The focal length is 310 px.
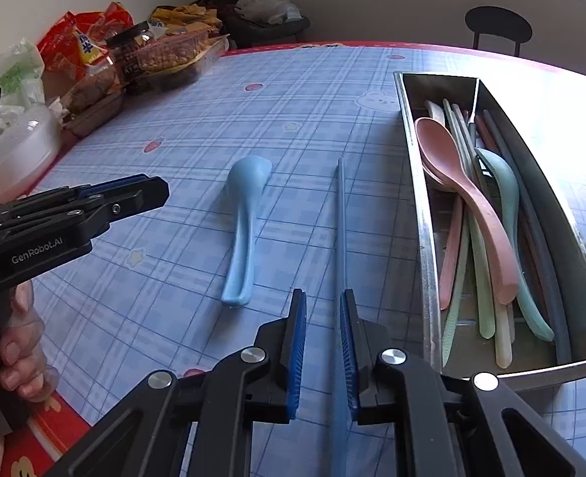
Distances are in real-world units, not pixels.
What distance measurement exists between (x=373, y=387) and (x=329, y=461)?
0.07 m

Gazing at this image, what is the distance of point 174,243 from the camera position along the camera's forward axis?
0.22 meters

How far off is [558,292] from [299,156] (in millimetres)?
220

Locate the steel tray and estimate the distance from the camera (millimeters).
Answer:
[427, 246], 125 millimeters

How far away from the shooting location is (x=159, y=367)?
0.15 meters

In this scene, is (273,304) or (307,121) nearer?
(273,304)

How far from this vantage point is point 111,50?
17.09 inches

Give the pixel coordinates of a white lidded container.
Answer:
(20, 143)

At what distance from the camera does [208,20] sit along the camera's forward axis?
807 mm

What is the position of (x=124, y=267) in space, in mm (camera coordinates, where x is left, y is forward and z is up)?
(131, 210, -24)

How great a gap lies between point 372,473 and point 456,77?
0.32 metres

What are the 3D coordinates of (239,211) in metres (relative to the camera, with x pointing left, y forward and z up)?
(0.037, 0.209, 0.018)

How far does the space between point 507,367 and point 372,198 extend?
0.465 feet

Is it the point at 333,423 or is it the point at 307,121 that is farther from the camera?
the point at 307,121

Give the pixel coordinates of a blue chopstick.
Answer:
[342,226]

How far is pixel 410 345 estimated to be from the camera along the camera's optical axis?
137 millimetres

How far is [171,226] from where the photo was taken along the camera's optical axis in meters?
0.23

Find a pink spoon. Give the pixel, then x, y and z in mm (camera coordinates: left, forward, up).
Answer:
(452,176), at (-101, 172, 39)

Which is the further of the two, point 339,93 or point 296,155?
point 339,93

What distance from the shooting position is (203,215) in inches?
9.02

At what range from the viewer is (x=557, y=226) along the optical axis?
12.3 centimetres
